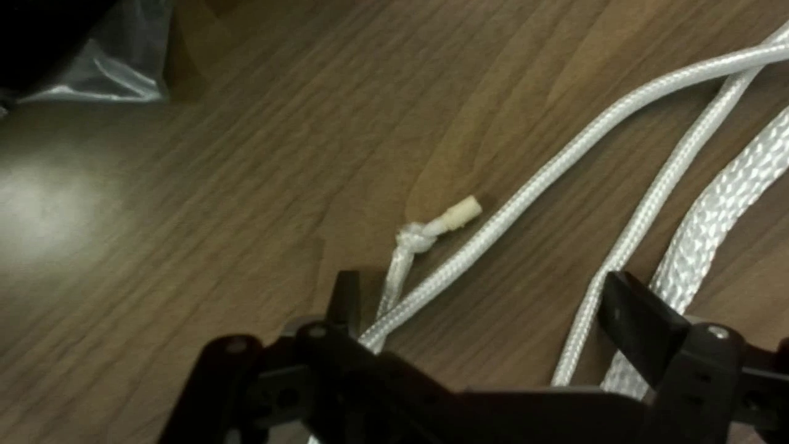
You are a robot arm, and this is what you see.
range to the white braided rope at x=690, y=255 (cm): 15
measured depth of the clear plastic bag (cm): 14
